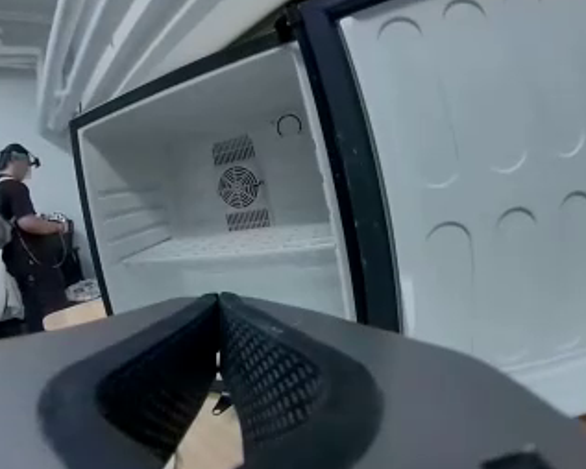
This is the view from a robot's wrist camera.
**From the open fridge at (x=215, y=200), how far is point (x=24, y=54) in mm?**
2933

**Distance of point (x=126, y=15) from the lens in mm?**
904

**Compare point (x=102, y=37) with the open fridge at (x=215, y=200): which one is closer to the camera?**
open fridge at (x=215, y=200)

**Tell me how far into the scene point (x=311, y=148) sits, measured from the camera. Report lengths in mm.**
490

**What's the straight distance from point (x=113, y=0) over to point (x=126, y=15) in mm?**
132

**Point (x=167, y=106) and point (x=311, y=148): distance in mm?**
262

